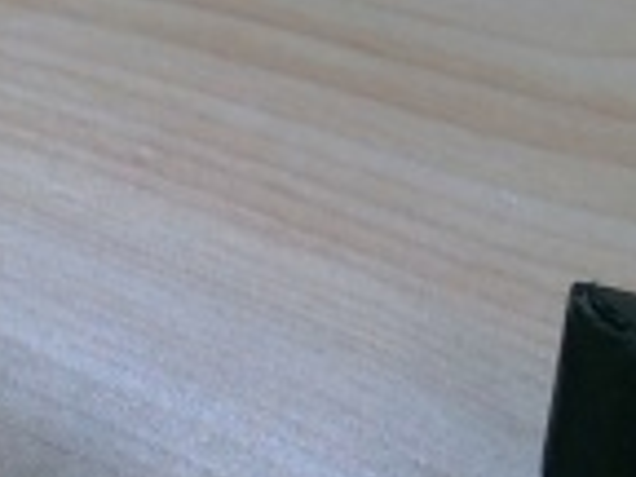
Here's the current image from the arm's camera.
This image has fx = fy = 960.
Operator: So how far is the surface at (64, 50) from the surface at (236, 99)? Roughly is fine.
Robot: 29 millimeters.
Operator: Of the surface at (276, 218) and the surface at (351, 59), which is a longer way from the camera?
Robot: The surface at (351, 59).
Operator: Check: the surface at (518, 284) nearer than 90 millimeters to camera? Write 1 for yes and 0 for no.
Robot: 0
